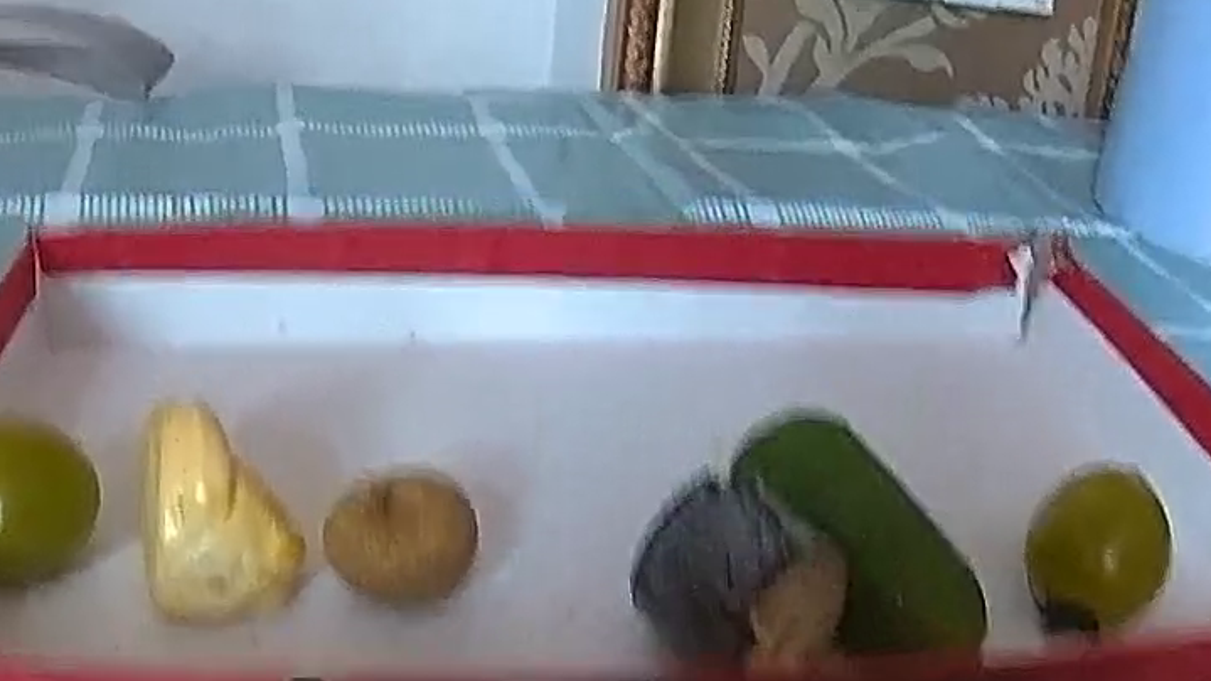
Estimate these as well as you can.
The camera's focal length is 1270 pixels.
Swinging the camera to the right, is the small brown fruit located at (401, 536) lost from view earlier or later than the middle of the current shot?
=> earlier
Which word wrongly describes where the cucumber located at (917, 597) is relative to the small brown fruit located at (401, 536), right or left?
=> left
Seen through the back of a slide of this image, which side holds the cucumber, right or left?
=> left
